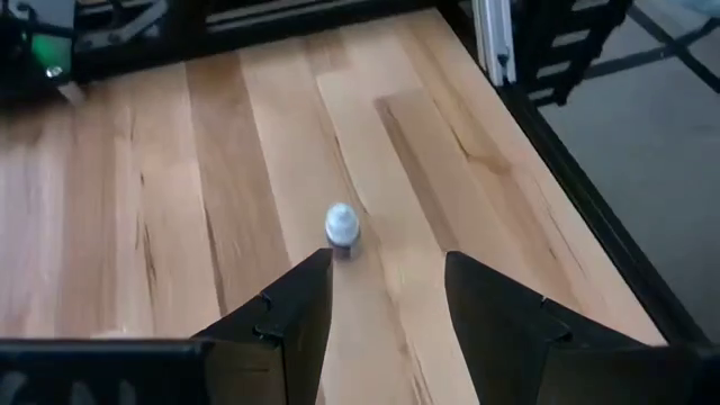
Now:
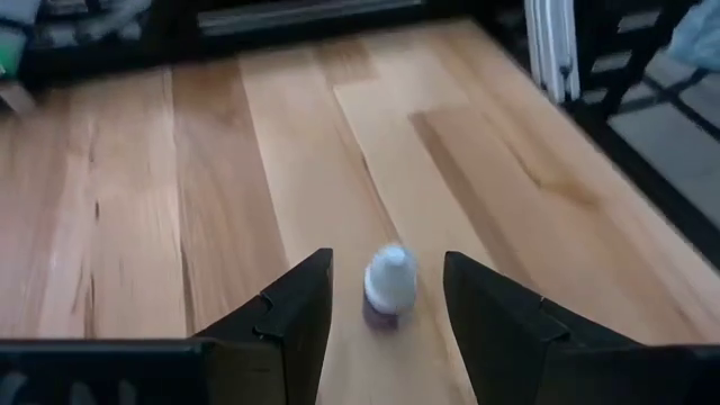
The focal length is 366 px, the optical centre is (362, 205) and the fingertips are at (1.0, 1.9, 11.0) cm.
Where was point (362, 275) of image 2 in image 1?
[324, 223]
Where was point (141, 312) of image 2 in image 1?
[182, 251]
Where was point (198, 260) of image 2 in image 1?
[217, 216]
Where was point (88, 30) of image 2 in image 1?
[118, 34]
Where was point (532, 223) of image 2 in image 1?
[459, 188]
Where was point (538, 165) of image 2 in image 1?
[470, 141]
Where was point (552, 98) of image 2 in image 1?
[493, 82]
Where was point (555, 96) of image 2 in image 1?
[494, 80]
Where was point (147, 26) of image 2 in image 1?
[165, 29]
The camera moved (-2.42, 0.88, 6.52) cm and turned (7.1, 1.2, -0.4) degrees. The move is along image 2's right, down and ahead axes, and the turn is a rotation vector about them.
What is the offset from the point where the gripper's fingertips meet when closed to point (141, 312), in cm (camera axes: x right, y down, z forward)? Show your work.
Match in image 1: (182, 251)
Lens distortion: small
Without the rotation = (182, 251) rotated by (-7.1, -1.2, 0.4) degrees = (167, 297)
Parallax in x = 167 - 141 = 26 px
Pixels from centre = 167 - 362 = -195 px
Depth = (focal length * move right - pixels from centre * move ahead) / parallax = (366 * (-2.42) - (-195) * 6.52) / 26 = (-885.72 - (-1271.4)) / 26 = 385.68 / 26 = 14.8 cm
Right of the camera: about -9.1 cm
Down from the camera: about 4.4 cm
Offset = (right, down, depth) - fingertips = (-9.1, 4.4, 14.8) - (1.0, 1.9, 11.0) = (-10.1, 2.5, 3.8) cm
If I closed now, would that point be between the fingertips? no
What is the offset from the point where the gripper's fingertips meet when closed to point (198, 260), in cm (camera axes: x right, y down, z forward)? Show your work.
Match in image 1: (217, 216)
Lens distortion: small
Without the rotation = (217, 216) rotated by (-7.1, -1.2, 0.4) degrees = (206, 261)
Parallax in x = 206 - 198 = 8 px, too small to triangulate
Estimated depth: about 16.0 cm
Right of the camera = (x - centre x) * depth / focal length = (198 - 362) * 16.0 / 366 = -7.2 cm
Down from the camera = (y - centre y) * depth / focal length = (260 - 205) * 16.0 / 366 = 2.4 cm
Offset = (right, down, depth) - fingertips = (-7.2, 2.4, 16.0) - (1.0, 1.9, 11.0) = (-8.2, 0.5, 5.0) cm
If I closed now, would that point be between the fingertips? no
